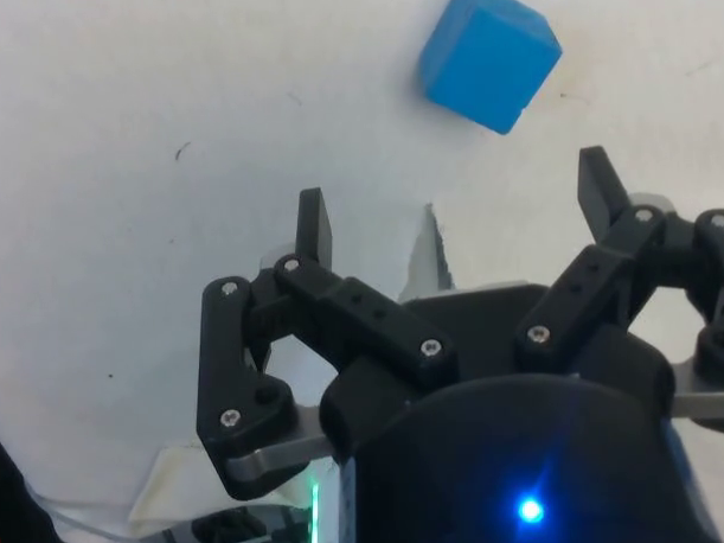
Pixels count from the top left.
Of the surface at <220, 178> and the surface at <44, 477>, the one farther from the camera is the surface at <44, 477>.
Relative to the camera, the surface at <294, 159> sits at a depth of 439 millimetres.
Measured from the camera, the surface at <68, 317> is 521 millimetres away.
Between the surface at <289, 529> and the surface at <160, 64>, the one closer to the camera is the surface at <160, 64>.
From the look of it, the surface at <436, 223> is 462 millimetres from the camera.
